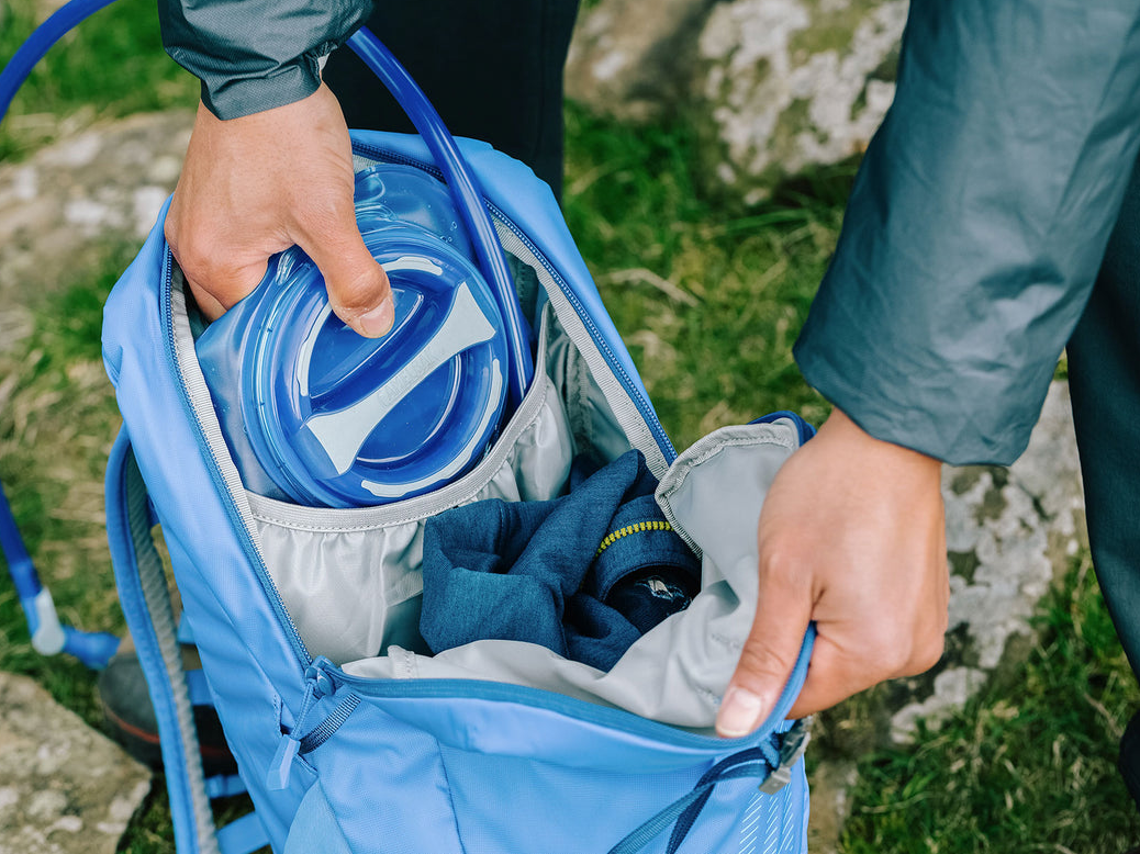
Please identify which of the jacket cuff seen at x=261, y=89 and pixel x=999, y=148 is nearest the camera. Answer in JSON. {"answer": "pixel x=999, y=148"}
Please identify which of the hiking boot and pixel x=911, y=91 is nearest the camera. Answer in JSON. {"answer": "pixel x=911, y=91"}
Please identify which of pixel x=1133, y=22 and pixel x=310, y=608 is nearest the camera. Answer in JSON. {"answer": "pixel x=1133, y=22"}
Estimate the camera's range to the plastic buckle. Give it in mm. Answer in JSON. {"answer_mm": 793}
